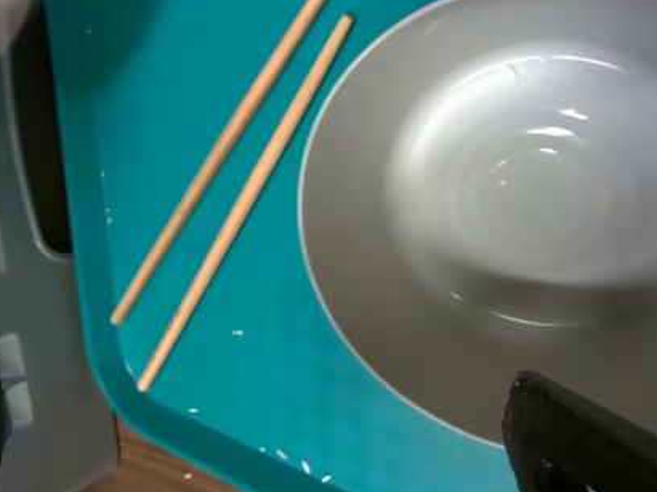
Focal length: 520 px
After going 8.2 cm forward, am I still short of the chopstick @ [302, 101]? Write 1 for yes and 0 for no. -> 1
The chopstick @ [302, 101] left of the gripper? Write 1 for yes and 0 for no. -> 0
